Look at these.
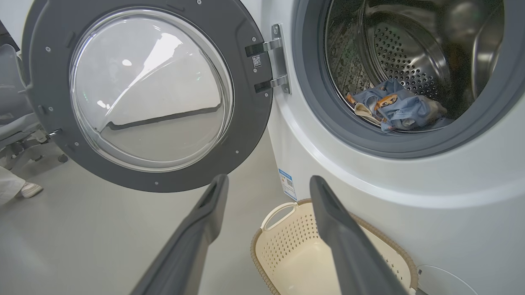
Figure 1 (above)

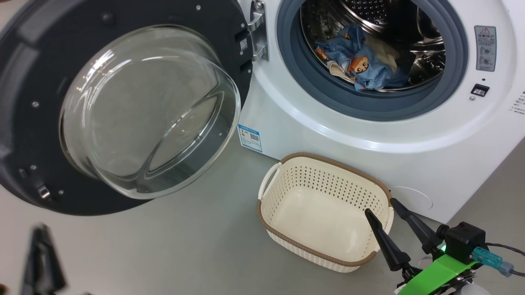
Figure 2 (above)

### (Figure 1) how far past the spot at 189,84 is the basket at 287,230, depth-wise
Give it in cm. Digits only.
14.6

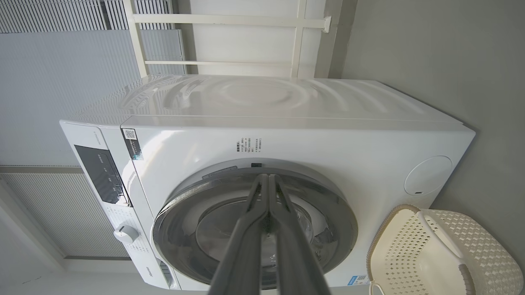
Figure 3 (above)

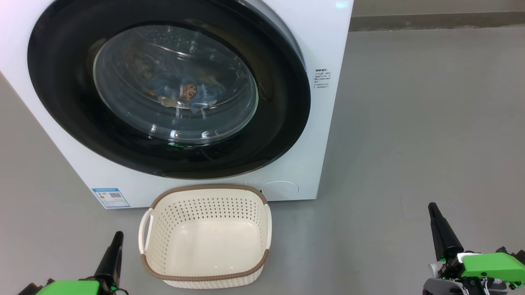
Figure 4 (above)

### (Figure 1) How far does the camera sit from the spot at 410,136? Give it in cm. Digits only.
30.6

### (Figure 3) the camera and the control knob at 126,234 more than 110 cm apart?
nope

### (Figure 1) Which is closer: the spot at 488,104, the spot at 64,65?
spot at 488,104

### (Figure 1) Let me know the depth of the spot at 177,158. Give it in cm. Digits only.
39.6

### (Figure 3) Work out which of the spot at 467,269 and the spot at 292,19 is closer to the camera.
spot at 467,269

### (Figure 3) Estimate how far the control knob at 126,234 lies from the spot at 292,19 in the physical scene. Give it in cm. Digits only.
99.7

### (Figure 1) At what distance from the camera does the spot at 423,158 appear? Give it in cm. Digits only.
28.4

